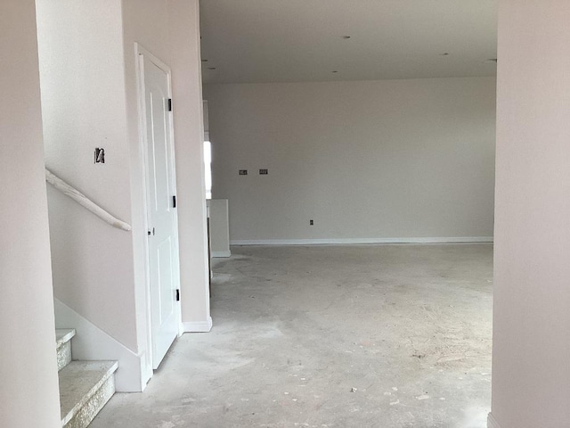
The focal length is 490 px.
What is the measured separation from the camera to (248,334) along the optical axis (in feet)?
13.0

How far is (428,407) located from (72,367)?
2007 mm

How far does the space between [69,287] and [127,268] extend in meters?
0.36

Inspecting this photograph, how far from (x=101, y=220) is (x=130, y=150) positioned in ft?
1.41

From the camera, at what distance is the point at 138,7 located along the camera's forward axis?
302 cm

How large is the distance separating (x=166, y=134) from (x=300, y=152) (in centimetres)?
500

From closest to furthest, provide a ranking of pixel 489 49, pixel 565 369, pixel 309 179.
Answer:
pixel 565 369, pixel 489 49, pixel 309 179

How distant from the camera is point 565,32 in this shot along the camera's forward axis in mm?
1671

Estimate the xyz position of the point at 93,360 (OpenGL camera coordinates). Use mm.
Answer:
(-1121, -860, -2898)

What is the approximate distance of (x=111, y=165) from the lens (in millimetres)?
2762

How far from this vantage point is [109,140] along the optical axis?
2.75 metres

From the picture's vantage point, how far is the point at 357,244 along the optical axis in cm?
847

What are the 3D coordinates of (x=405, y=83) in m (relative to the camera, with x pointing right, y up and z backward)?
(2.05, 2.22, -8.38)

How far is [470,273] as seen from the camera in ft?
20.1

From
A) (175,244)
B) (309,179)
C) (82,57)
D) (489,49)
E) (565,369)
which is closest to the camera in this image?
(565,369)

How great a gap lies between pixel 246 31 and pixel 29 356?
4289 millimetres

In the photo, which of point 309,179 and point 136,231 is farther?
point 309,179

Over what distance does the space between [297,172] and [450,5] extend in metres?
4.35

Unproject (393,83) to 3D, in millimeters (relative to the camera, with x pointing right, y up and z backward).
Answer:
(1839, 2217, -8391)

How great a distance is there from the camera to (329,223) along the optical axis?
8.60 meters

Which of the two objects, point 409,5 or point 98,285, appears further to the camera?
point 409,5

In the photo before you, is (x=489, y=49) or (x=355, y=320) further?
(x=489, y=49)

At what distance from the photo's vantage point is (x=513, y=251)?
2.09 meters
